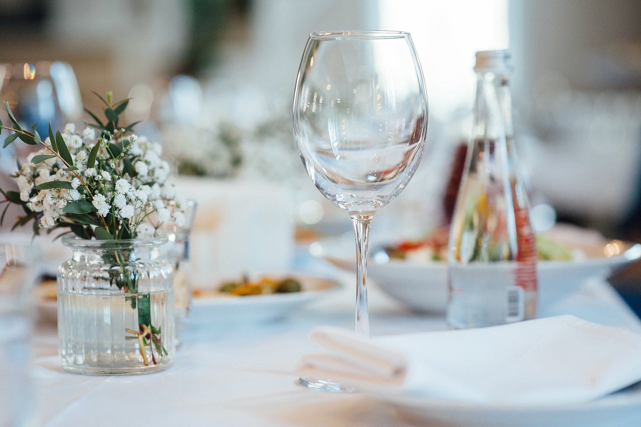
[request] How long does the glass bottle at (491, 214) measure from end to end? Round it.
[reply] 21 cm
[request] How long does the wine glass at (359, 130) measure from end to end? Round it.
[reply] 22 cm
[request] How long does the blurred drinking glass at (181, 265) measure from end to end? Round it.
[reply] 11 cm
